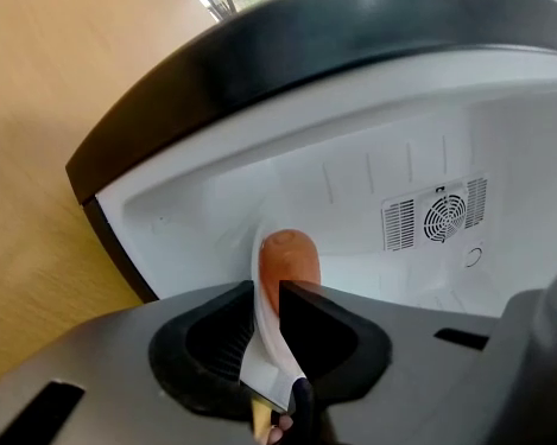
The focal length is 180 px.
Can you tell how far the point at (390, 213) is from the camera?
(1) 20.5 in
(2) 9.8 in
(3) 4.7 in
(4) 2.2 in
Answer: 2
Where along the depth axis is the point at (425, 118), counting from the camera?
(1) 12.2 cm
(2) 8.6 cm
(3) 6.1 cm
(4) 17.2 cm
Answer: 4
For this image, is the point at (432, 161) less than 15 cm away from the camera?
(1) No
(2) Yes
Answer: 1
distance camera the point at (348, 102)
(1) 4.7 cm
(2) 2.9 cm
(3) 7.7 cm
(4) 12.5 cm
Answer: 2
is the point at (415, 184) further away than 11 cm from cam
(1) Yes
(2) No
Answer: 1
